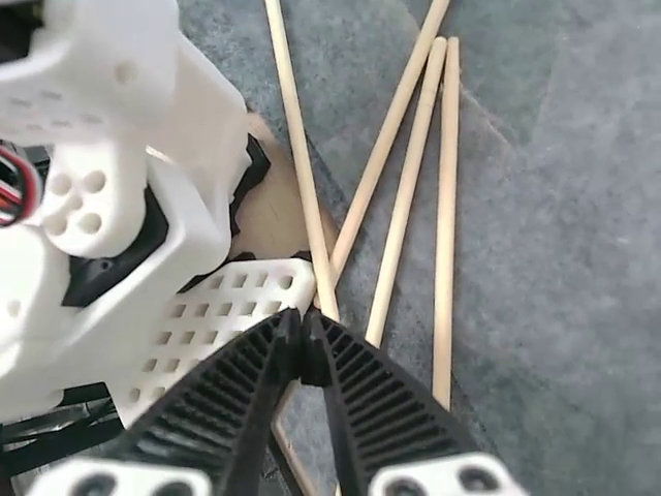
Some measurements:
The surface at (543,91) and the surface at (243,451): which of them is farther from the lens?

the surface at (543,91)

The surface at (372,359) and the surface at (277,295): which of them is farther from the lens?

the surface at (277,295)

